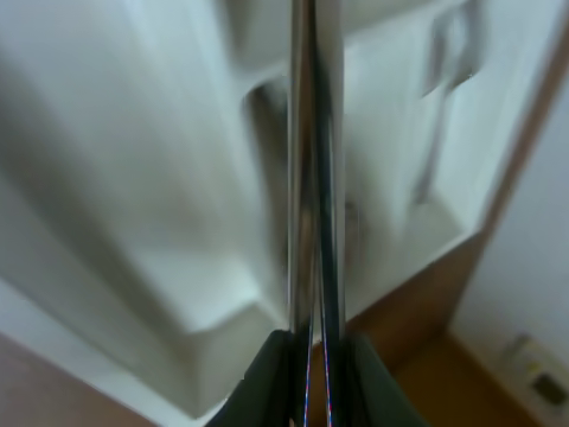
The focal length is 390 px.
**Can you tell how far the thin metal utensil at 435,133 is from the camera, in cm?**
approx. 31.0 cm

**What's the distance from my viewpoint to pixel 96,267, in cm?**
approx. 21.8 cm

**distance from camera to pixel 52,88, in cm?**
approx. 15.6 cm

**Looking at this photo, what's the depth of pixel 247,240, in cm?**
approx. 27.3 cm

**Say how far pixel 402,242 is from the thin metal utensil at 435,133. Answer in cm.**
approx. 10.6 cm

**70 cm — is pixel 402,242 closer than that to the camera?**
yes

